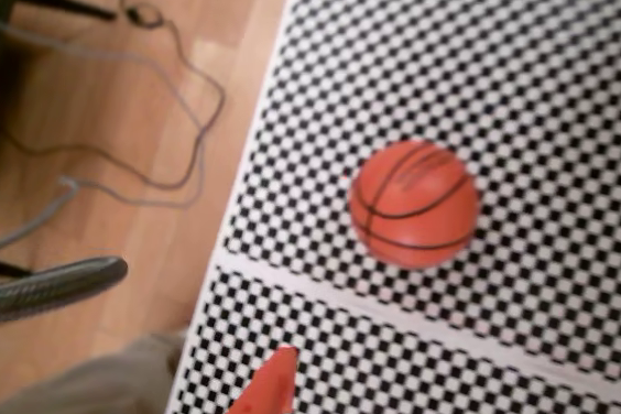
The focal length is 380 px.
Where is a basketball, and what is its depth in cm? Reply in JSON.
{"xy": [414, 204], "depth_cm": 15.6}
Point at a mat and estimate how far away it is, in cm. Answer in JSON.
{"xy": [567, 64], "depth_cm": 20.9}
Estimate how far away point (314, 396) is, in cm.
21.7
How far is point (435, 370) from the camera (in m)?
0.209
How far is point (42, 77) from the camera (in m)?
0.841
